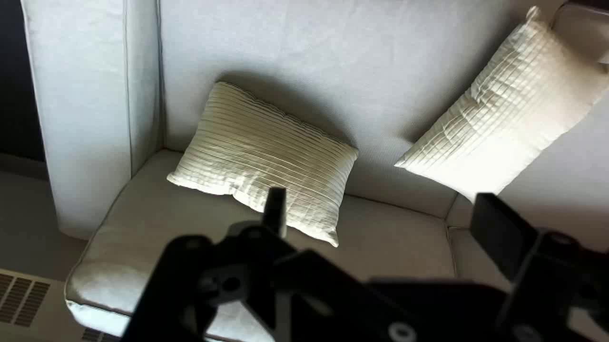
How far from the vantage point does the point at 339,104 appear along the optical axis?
0.88m

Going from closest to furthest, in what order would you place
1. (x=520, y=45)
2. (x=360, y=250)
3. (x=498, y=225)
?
(x=498, y=225) → (x=520, y=45) → (x=360, y=250)

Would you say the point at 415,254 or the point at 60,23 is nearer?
the point at 60,23

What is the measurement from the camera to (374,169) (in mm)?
969

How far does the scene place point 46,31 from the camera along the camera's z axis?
28.83 inches

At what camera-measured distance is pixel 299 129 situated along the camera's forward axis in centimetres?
86.8

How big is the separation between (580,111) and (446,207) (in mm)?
403

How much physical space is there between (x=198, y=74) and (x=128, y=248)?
441 mm

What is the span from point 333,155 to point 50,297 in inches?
34.74

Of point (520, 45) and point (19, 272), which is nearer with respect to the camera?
point (520, 45)

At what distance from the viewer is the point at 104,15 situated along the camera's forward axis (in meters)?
0.71

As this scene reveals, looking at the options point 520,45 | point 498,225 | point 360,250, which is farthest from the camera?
point 360,250

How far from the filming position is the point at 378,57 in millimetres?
817

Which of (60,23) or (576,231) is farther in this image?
(576,231)

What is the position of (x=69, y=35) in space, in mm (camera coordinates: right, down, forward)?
(-500, -288, 735)

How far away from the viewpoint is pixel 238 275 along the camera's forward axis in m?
0.11

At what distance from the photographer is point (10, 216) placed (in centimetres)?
112.2

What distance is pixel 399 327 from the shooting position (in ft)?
0.23

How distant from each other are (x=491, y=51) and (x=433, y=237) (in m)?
0.51

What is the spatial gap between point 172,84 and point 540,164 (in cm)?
97.6

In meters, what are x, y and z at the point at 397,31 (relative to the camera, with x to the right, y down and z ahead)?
(0.203, -0.316, 0.786)

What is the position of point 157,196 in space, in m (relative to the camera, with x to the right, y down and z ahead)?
(-0.369, 0.061, 0.864)

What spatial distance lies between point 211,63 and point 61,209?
1.942ft
